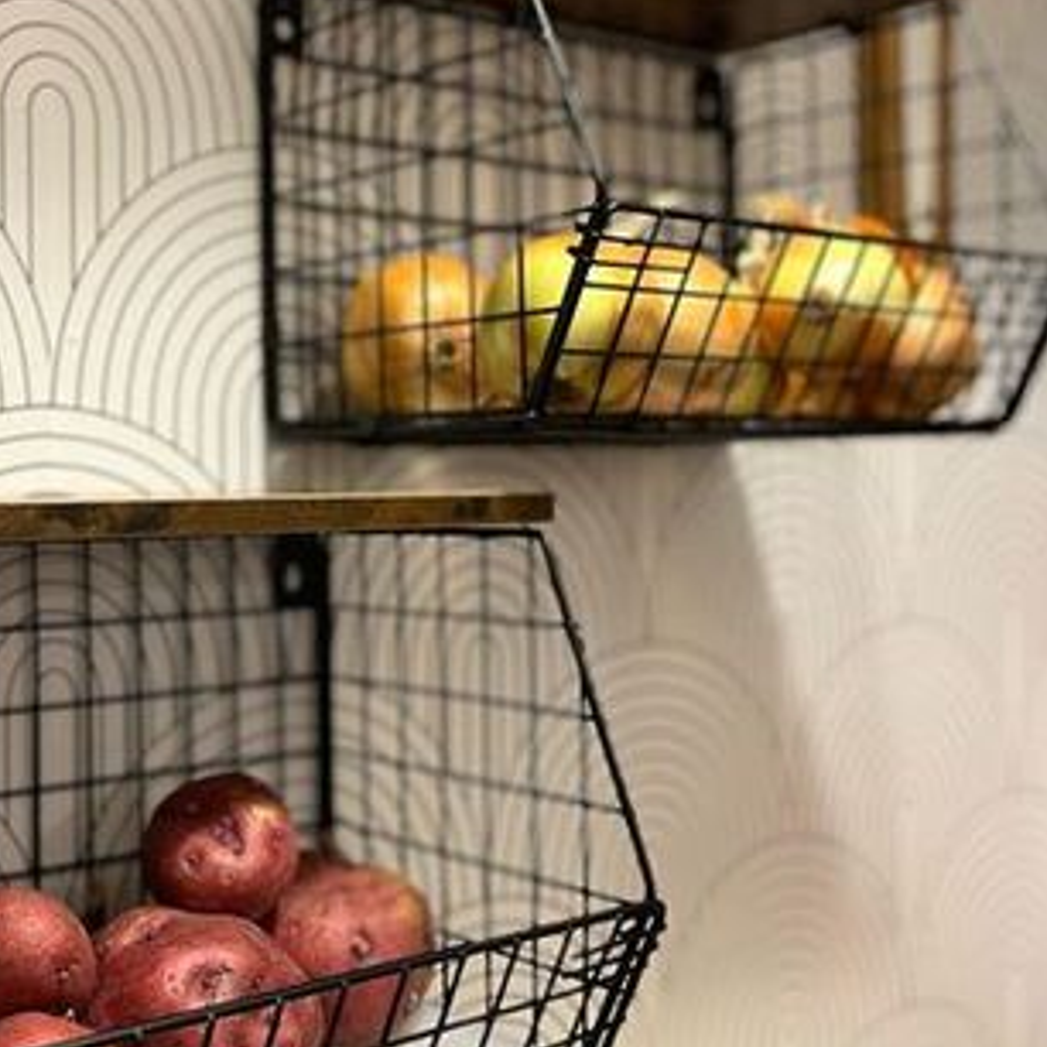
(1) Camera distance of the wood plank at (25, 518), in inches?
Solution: It's about 37.6 inches away.
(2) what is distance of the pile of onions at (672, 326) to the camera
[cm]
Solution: Roughly 114.0 centimeters.
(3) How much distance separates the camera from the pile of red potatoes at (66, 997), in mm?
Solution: The pile of red potatoes at (66, 997) sits about 1014 millimeters away.
